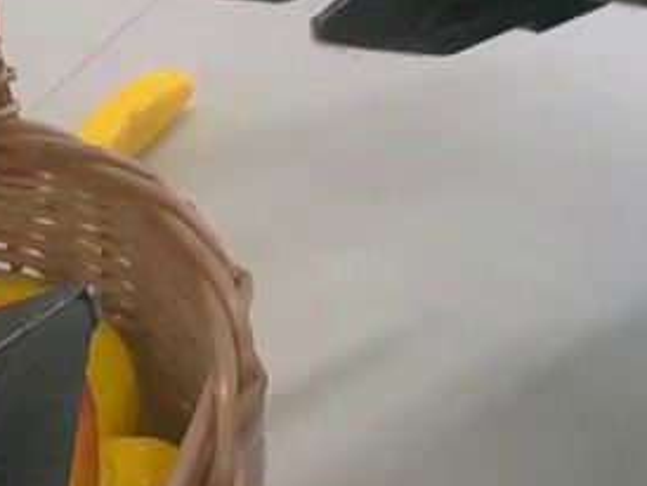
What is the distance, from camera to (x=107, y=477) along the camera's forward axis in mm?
216

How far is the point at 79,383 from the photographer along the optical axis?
0.096 meters

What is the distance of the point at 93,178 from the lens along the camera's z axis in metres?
0.263

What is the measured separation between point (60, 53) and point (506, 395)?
32.2cm

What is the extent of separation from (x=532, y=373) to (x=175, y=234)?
153 mm

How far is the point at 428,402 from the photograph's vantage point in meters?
0.315

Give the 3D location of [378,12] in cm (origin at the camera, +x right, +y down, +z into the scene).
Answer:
(1.1, -4.7, 19.2)

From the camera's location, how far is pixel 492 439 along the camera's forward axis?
0.999ft

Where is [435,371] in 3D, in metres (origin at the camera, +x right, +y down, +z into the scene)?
(0.039, 0.045, 0.328)

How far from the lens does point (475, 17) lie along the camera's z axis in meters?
0.210

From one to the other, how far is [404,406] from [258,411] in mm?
132

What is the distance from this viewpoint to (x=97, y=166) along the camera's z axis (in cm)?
25.7

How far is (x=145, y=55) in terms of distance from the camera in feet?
1.683

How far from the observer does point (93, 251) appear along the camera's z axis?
27.9 centimetres

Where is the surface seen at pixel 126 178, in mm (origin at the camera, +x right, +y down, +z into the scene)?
(-53, -17, 251)
